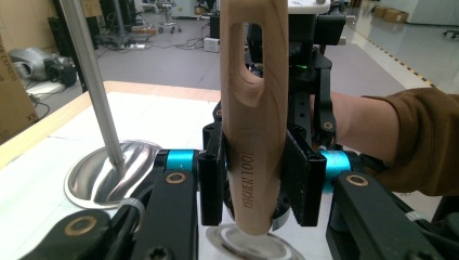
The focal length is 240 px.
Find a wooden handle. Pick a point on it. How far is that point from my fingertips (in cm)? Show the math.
Where the fingertips would meet: pixel (249, 145), depth ~ 11.4 cm
Wooden handle: pixel (253, 95), depth ~ 8.1 cm
Forward = object depth - fingertip depth = 8.1 - 11.4 = -3.3 cm
Right of the fingertips ~ -0.1 cm
Down from the fingertips ~ -1.9 cm
Total distance = sqrt(forward**2 + right**2 + down**2) = sqrt((-3.3)**2 + (-0.1)**2 + (-1.9)**2) = 3.8 cm
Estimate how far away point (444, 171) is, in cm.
25.8
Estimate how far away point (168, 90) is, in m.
0.627
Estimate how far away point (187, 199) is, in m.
0.062
